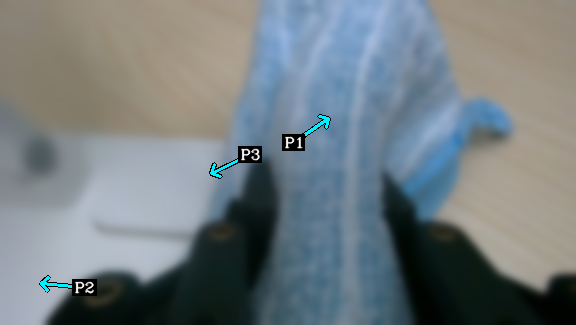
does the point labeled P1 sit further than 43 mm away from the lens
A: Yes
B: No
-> A
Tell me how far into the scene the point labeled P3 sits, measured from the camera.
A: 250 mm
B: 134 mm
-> B
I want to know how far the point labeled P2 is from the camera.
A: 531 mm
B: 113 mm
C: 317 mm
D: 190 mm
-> B
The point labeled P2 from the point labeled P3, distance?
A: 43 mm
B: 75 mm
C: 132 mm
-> B
